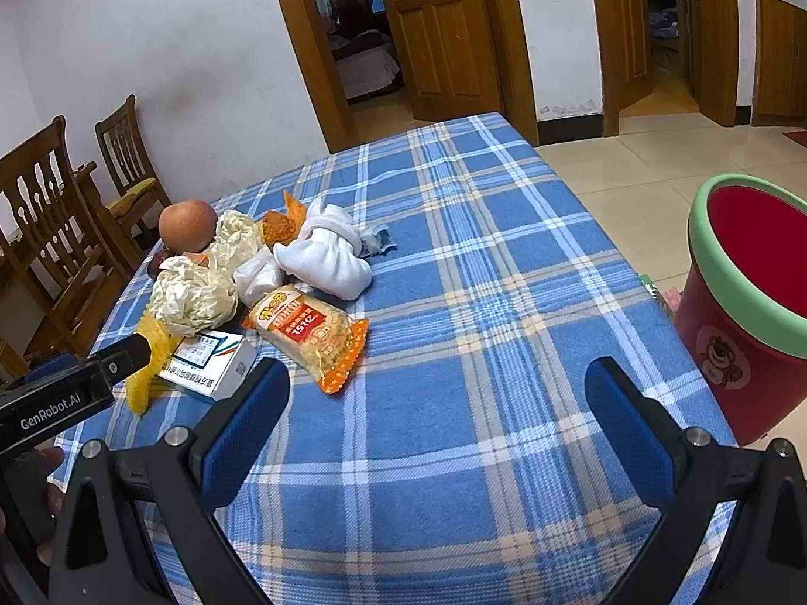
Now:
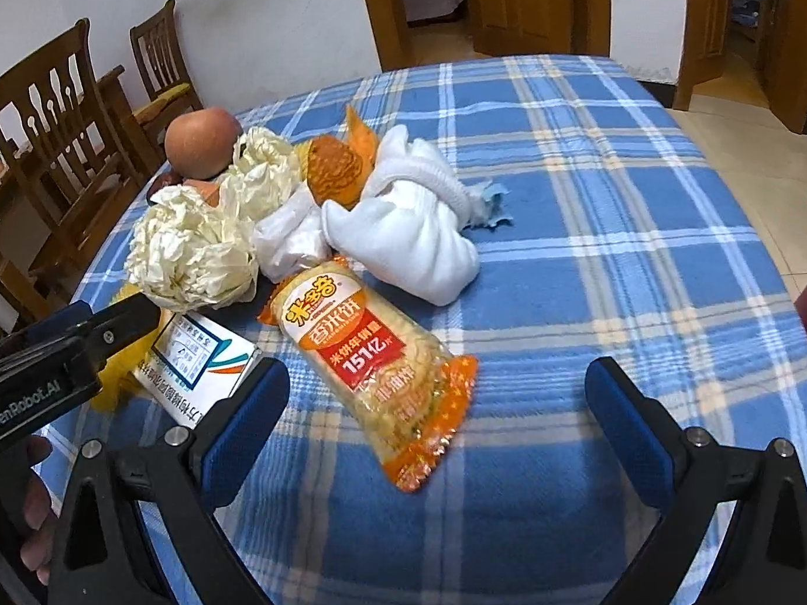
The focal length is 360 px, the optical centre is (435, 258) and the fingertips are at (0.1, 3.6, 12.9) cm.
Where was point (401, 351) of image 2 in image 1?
[324, 319]
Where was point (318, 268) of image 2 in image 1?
[275, 290]
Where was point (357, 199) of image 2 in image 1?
[291, 241]
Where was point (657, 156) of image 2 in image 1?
[511, 182]
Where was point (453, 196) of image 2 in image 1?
[347, 233]
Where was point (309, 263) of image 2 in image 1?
[269, 290]
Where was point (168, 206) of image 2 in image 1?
[172, 269]
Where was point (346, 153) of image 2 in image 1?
[284, 219]
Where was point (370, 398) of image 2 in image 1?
[307, 344]
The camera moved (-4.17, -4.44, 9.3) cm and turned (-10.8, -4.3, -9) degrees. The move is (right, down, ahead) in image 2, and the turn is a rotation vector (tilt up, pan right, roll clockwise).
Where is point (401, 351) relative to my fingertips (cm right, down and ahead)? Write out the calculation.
Match in image 1: (324, 319)
Lens distortion: small
Without the rotation = (324, 319) rotated by (10.8, 4.3, 9) degrees = (351, 235)
Disparity in y = 235 - 351 = -116 px
Pixels from centre = 235 - 258 = -23 px
Depth = (focal length * move down - pixels from centre * move ahead) / disparity = (360 * (-4.44) - (-23) * 9.3) / (-116) = (-1598.4 - (-213.9)) / (-116) = -1384.5 / (-116) = 11.9 cm
Right of the camera = (x - centre x) * depth / focal length = (401 - 435) * 11.9 / 360 = -1.1 cm
Down from the camera = (y - centre y) * depth / focal length = (351 - 258) * 11.9 / 360 = 3.1 cm
Offset = (right, down, depth) - fingertips = (-1.1, 3.1, 11.9) - (0.1, 3.6, 12.9) = (-1.2, -0.5, -1.0) cm
Would the fingertips close on that exact spot? yes
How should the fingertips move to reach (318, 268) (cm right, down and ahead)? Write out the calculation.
Match in image 1: (275, 290)
Lens distortion: small
Without the rotation = (275, 290) rotated by (10.8, 4.3, 9) degrees = (308, 199)
Disparity in y = 199 - 268 = -69 px
Pixels from centre = 199 - 258 = -59 px
Depth = (focal length * move down - pixels from centre * move ahead) / disparity = (360 * (-4.44) - (-59) * 9.3) / (-69) = (-1598.4 - (-548.7)) / (-69) = -1049.7 / (-69) = 15.2 cm
Right of the camera ≈ -5.1 cm
Down from the camera ≈ 0.4 cm
Offset = (right, down, depth) - fingertips = (-5.1, 0.4, 15.2) - (0.1, 3.6, 12.9) = (-5.2, -3.2, 2.3) cm
Would the fingertips close on that exact spot? no
